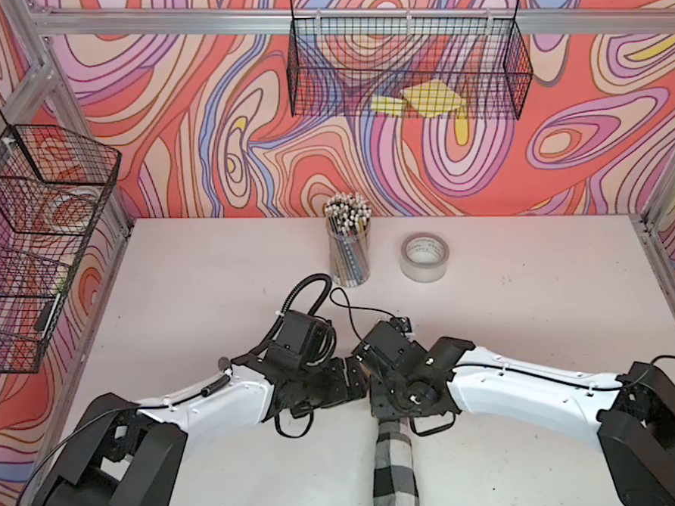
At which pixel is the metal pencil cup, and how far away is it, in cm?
(347, 214), 98.5 cm
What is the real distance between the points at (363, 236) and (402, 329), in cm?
26.1
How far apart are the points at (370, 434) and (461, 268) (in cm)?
40.5
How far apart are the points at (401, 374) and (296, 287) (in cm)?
18.7
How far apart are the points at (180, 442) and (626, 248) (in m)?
1.05
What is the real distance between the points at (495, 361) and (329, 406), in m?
0.31
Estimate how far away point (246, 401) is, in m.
0.61
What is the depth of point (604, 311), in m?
1.07
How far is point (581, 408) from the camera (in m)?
0.51
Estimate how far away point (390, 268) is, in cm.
114.9
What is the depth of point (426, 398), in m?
0.64
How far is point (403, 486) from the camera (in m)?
0.82
